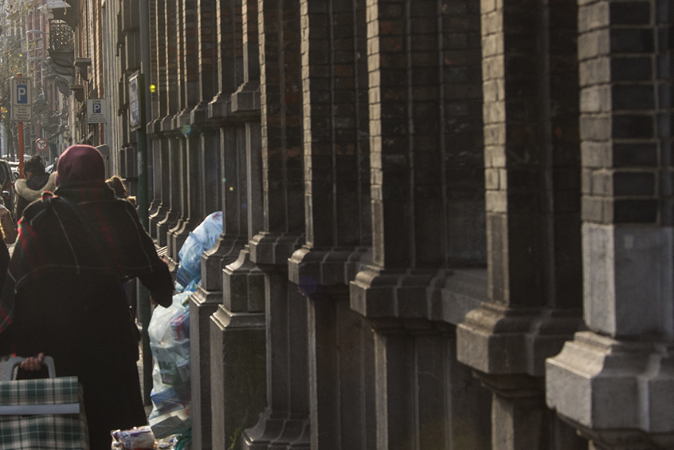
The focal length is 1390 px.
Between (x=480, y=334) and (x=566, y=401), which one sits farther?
(x=480, y=334)

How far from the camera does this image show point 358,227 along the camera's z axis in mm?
5632

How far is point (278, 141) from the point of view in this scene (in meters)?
6.41

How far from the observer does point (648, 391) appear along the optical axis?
2.82m

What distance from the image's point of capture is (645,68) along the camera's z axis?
2915 millimetres

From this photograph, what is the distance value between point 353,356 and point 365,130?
906 millimetres

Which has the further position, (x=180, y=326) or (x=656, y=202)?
(x=180, y=326)

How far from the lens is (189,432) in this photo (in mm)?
8752

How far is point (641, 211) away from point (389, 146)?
5.90 feet

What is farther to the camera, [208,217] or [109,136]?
[109,136]

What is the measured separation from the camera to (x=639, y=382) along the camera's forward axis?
9.32ft

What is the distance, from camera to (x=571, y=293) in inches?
137

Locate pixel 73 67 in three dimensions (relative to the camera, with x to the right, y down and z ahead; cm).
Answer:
(-1007, -603, 5263)

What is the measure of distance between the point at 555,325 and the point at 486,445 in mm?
1110

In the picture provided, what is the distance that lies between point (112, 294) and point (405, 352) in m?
2.27

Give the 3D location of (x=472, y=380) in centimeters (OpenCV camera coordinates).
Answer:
(43, 49, 446)

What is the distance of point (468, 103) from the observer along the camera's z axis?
4652 millimetres

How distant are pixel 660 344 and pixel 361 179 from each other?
281 centimetres

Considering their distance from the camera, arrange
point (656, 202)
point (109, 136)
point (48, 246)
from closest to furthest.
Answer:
point (656, 202) → point (48, 246) → point (109, 136)

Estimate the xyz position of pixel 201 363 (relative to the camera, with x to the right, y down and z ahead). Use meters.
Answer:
(-0.78, 0.79, 7.95)

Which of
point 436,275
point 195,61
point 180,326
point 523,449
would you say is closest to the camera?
point 523,449

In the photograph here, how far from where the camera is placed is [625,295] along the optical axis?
2.92 meters

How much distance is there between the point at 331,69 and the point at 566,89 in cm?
222
